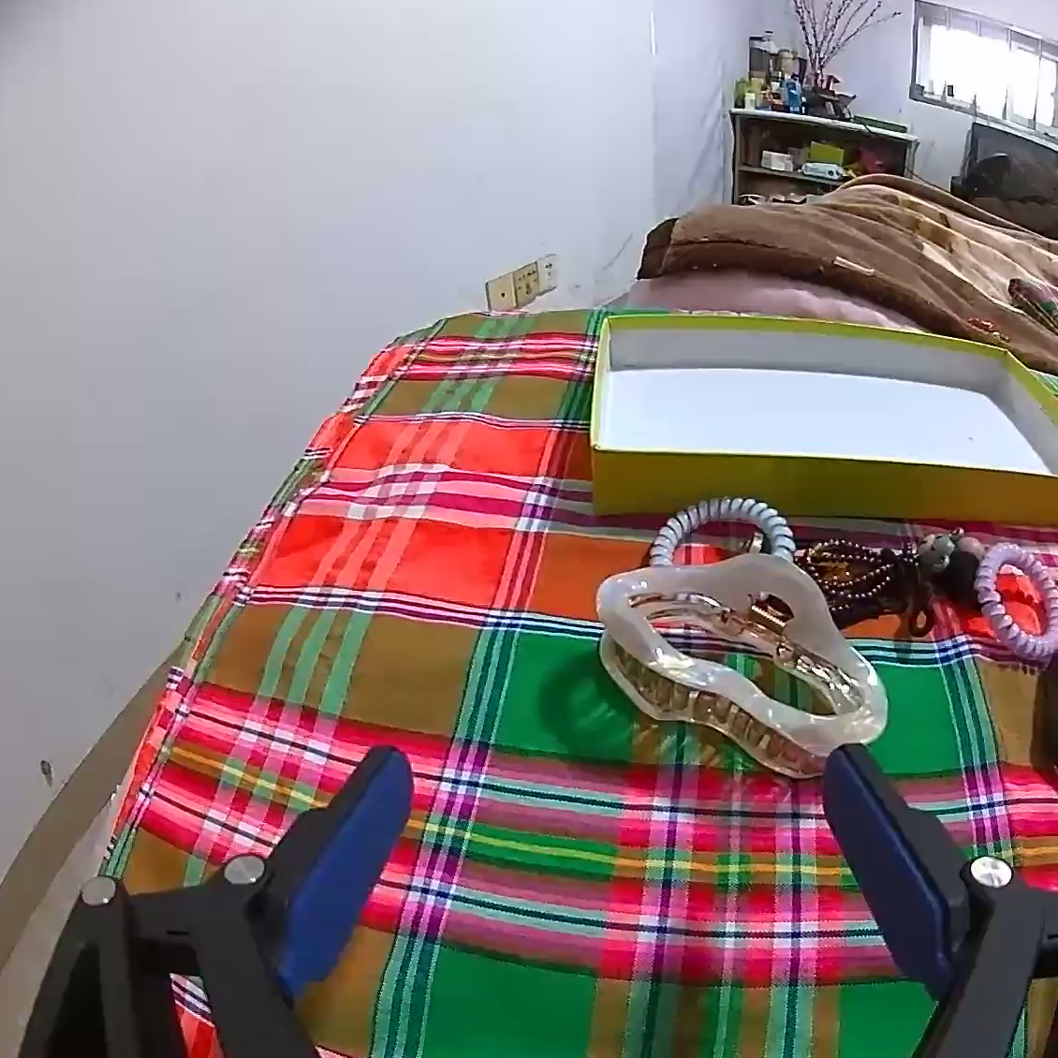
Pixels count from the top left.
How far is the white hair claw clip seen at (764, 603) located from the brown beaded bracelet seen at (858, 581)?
0.052 meters
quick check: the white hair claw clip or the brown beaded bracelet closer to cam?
the white hair claw clip
